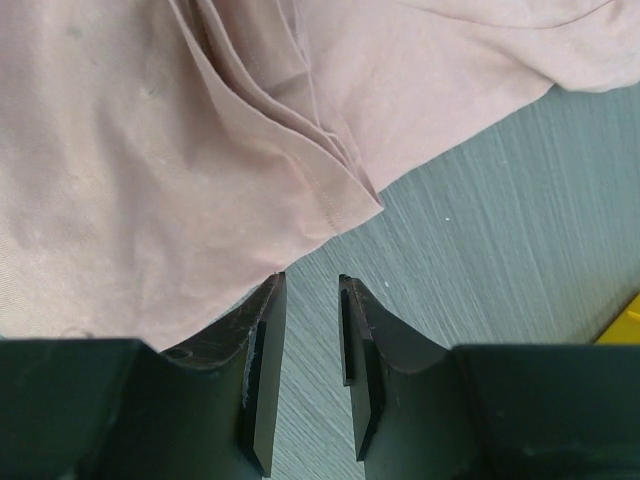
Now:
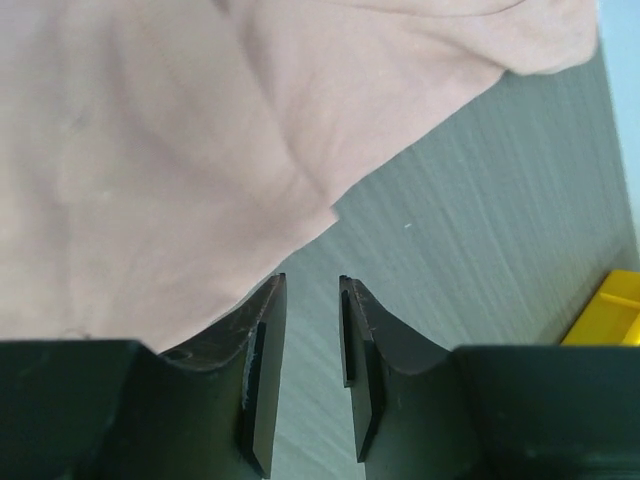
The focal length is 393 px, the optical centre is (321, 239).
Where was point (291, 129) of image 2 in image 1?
[352, 117]
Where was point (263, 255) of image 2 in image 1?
[315, 229]
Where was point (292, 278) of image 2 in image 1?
[336, 255]
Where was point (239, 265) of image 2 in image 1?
[293, 235]
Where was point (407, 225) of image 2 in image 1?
[447, 218]
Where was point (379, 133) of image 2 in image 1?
[430, 129]
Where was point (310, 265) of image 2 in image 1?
[354, 245]
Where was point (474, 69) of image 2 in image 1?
[524, 77]
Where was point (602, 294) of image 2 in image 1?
[630, 312]
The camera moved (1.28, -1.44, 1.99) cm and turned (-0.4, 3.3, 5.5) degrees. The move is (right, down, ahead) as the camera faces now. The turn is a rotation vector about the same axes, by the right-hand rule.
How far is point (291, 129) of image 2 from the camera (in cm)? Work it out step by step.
In image 1: (352, 117)
Lens distortion: small
Corrected for the turn = (352, 117) rotated by (0.4, -3.3, -5.5) degrees = (317, 113)
Shift in x = 317 - 291 = 26 px
Pixels from centre = 317 - 321 = -4 px
Depth = (focal length * move right - pixels from centre * move ahead) / shift = (393 * 1.28 - (-4) * 1.99) / 26 = (503.04 - (-7.96)) / 26 = 511 / 26 = 19.7 cm
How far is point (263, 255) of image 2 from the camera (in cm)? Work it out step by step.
In image 1: (315, 229)
Lens distortion: small
Corrected for the turn = (315, 229) rotated by (0.4, -3.3, -5.5) degrees = (291, 228)
Shift in x = 291 - 263 = 28 px
Pixels from centre = 291 - 321 = -30 px
Depth = (focal length * move right - pixels from centre * move ahead) / shift = (393 * 1.28 - (-30) * 1.99) / 28 = (503.04 - (-59.7)) / 28 = 562.74 / 28 = 20.1 cm
